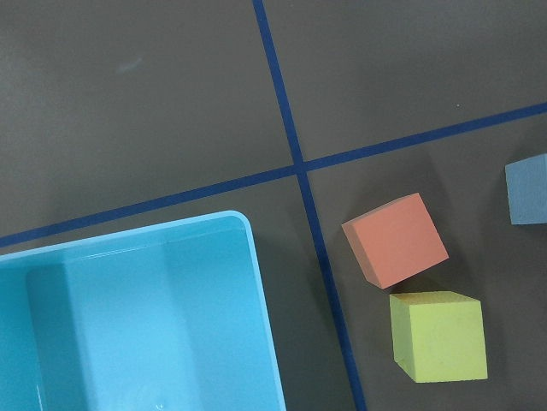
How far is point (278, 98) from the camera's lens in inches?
15.63

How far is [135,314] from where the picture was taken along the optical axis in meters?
0.384

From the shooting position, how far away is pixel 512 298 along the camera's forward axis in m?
0.386

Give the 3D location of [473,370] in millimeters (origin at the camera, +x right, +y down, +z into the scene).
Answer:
(166, 135, 327)

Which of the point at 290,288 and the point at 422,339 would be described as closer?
the point at 422,339

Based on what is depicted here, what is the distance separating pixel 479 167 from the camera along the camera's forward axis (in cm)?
39.3

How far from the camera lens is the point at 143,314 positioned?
15.10 inches

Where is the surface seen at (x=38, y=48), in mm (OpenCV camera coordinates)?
(-239, -161, 401)

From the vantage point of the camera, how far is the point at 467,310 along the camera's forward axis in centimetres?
32.9

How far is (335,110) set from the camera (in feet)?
1.299

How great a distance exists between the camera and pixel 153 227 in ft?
0.941

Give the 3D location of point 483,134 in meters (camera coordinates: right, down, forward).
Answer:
(0.209, -0.072, 0.394)

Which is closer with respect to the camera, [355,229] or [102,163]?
[355,229]

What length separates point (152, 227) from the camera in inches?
11.28

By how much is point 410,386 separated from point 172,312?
0.792ft

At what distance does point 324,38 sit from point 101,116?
9.32 inches

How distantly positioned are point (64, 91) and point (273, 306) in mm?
300

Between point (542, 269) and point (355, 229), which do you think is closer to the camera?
point (355, 229)

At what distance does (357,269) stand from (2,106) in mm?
390

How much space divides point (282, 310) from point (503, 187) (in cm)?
25.0

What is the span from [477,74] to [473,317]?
23.8 cm
